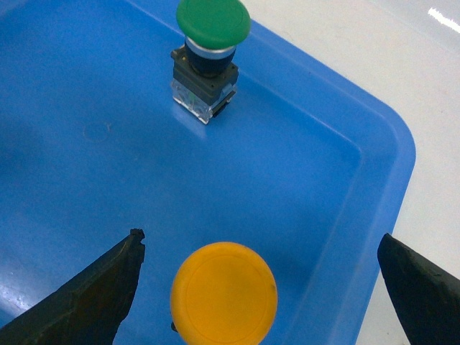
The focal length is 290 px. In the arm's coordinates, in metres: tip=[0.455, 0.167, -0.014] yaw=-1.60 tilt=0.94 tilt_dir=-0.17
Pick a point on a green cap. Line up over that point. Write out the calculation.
Green cap: at (213, 19)
Going straight down, the gripper lands at: (256, 248)
Offset right in the picture ≈ -0.021 m
Offset up in the picture ≈ 0.110 m
Picture right, in the arm's axes = (cos(yaw), sin(yaw)) = (cos(-1.60), sin(-1.60)) = (-0.029, -1.000)
Picture up, in the arm's axes = (-sin(yaw), cos(yaw)) = (1.000, -0.029)
Move = offset right * picture right + offset up * picture up = -0.021 * (-0.029, -1.000) + 0.110 * (1.000, -0.029) = (0.111, 0.018) m
Target = tip + move = (0.455, 0.167) + (0.111, 0.018) = (0.566, 0.185) m
Length of the move = sqrt(0.111^2 + 0.018^2) = 0.112 m
Lined up before moving (within 0.02 m)? 0.112 >= 0.02, so no
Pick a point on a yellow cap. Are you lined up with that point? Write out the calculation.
Yellow cap: at (224, 292)
Going straight down, the gripper lands at: (256, 248)
Offset right in the picture ≈ -0.012 m
Offset up in the picture ≈ -0.015 m
Picture right, in the arm's axes = (cos(yaw), sin(yaw)) = (cos(-1.60), sin(-1.60)) = (-0.029, -1.000)
Picture up, in the arm's axes = (-sin(yaw), cos(yaw)) = (1.000, -0.029)
Move = offset right * picture right + offset up * picture up = -0.012 * (-0.029, -1.000) + (-0.015) * (1.000, -0.029) = (-0.015, 0.012) m
Target = tip + move = (0.455, 0.167) + (-0.015, 0.012) = (0.440, 0.179) m
Length of the move = sqrt((-0.015)^2 + 0.012^2) = 0.019 m
Lined up (within 0.02 m)? 0.019 < 0.02, so yes
